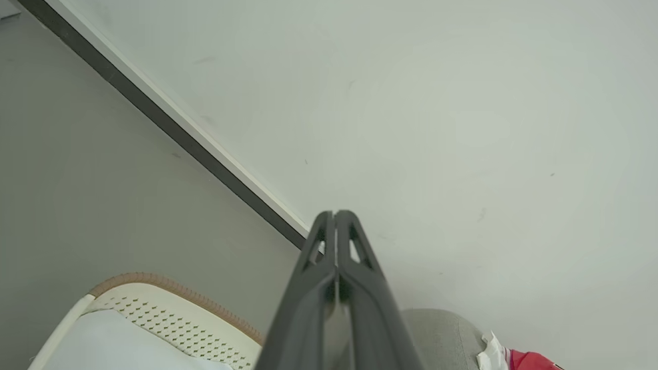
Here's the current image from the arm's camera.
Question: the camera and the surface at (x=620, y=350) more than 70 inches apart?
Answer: No

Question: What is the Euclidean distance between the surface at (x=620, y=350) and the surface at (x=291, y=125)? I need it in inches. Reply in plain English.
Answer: Estimated: 49.7 inches.

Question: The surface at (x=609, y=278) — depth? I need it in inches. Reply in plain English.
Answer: It's 32.4 inches away.

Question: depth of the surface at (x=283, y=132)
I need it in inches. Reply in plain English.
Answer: 27.0 inches from the camera.

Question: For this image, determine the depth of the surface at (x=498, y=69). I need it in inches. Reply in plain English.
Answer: That's 22.6 inches.

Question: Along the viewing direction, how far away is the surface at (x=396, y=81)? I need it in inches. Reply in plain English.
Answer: Close to 23.7 inches.

